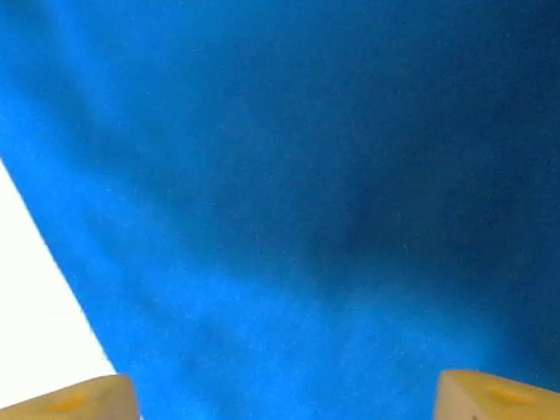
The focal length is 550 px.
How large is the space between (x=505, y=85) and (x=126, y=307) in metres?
0.112

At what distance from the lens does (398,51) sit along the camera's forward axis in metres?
0.121

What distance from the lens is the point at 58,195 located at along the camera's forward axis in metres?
0.157

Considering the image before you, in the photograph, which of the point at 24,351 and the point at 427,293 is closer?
the point at 427,293

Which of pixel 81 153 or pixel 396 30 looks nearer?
pixel 396 30

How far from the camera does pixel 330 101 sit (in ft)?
0.418

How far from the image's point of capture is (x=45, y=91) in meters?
0.153

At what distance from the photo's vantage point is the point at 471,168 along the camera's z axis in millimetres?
120

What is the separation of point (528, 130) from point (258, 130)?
0.199 ft

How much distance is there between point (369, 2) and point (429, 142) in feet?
0.112

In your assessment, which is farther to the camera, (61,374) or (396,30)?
(61,374)

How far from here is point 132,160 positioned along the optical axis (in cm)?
14.7

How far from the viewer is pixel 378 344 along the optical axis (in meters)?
0.134

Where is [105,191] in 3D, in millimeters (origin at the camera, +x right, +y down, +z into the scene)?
(-48, -5, 151)

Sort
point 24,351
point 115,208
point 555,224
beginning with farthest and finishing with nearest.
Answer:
point 24,351, point 115,208, point 555,224

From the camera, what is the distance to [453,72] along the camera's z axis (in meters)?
0.118

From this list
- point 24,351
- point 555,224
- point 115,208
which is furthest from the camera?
point 24,351

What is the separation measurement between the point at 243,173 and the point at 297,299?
34mm

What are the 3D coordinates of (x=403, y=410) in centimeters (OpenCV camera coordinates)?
(3.0, 4.8, 13.4)

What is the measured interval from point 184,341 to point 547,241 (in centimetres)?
9.4

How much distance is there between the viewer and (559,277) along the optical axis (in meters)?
0.119

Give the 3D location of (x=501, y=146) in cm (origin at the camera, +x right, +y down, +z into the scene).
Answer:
(4.7, -1.4, 11.8)

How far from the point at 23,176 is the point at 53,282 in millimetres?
32
